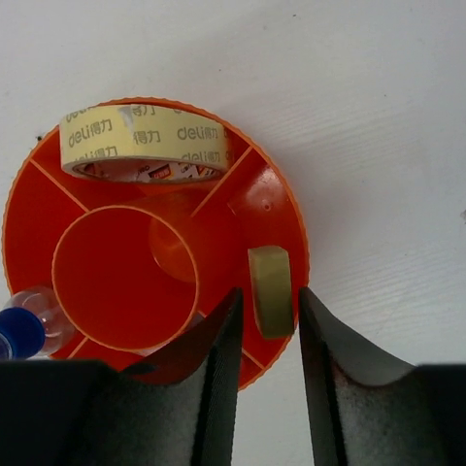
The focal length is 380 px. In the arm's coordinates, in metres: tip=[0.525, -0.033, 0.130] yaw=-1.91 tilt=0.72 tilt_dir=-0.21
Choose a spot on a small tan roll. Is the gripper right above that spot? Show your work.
Small tan roll: at (271, 272)
Where the gripper would land: (271, 284)
Offset right in the picture ≈ 0.001 m
Offset up in the picture ≈ 0.007 m
Picture right, in the arm's axes = (cos(yaw), sin(yaw)) = (cos(-1.91), sin(-1.91)) = (-0.333, -0.943)
Picture up, in the arm's axes = (-sin(yaw), cos(yaw)) = (0.943, -0.333)
Move = offset right × picture right + offset up × picture up = 0.001 × (-0.333, -0.943) + 0.007 × (0.943, -0.333) = (0.006, -0.003) m
New position = tip + move = (0.525, -0.033) + (0.006, -0.003) = (0.531, -0.036) m
Distance to move = √(0.006² + (-0.003)²) = 0.007 m
Lined up (within 0.02 m)? 0.007 < 0.02, so yes
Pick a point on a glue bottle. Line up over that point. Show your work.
Glue bottle: at (5, 332)
Where the gripper would land: (271, 284)
Offset right in the picture ≈ -0.102 m
Offset up in the picture ≈ -0.018 m
Picture right, in the arm's axes = (cos(yaw), sin(yaw)) = (cos(-1.91), sin(-1.91)) = (-0.333, -0.943)
Picture up, in the arm's axes = (-sin(yaw), cos(yaw)) = (0.943, -0.333)
Move = offset right × picture right + offset up × picture up = -0.102 × (-0.333, -0.943) + (-0.018) × (0.943, -0.333) = (0.017, 0.102) m
New position = tip + move = (0.525, -0.033) + (0.017, 0.102) = (0.542, 0.069) m
Distance to move = √(0.017² + 0.102²) = 0.103 m
Lined up before the move (within 0.02 m)? 0.103 ≥ 0.02, so no
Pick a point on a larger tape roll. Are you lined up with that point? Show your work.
Larger tape roll: at (144, 144)
Where the gripper would land: (271, 284)
Offset right in the picture ≈ -0.043 m
Offset up in the picture ≈ 0.052 m
Picture right, in the arm's axes = (cos(yaw), sin(yaw)) = (cos(-1.91), sin(-1.91)) = (-0.333, -0.943)
Picture up, in the arm's axes = (-sin(yaw), cos(yaw)) = (0.943, -0.333)
Move = offset right × picture right + offset up × picture up = -0.043 × (-0.333, -0.943) + 0.052 × (0.943, -0.333) = (0.063, 0.023) m
New position = tip + move = (0.525, -0.033) + (0.063, 0.023) = (0.588, -0.010) m
Distance to move = √(0.063² + 0.023²) = 0.067 m
Lined up (within 0.02 m)? 0.067 ≥ 0.02, so no
